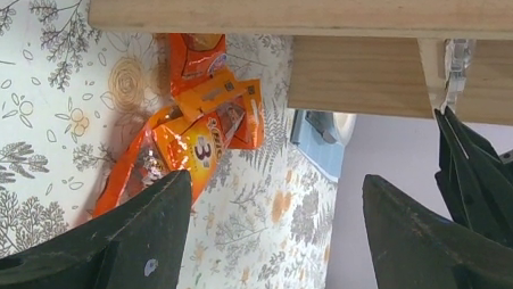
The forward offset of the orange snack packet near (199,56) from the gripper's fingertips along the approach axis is 19.3 centimetres.
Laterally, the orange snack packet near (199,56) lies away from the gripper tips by 6.5 centimetres left.
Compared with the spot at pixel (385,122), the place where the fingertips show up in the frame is lower.
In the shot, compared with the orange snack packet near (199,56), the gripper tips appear lower.
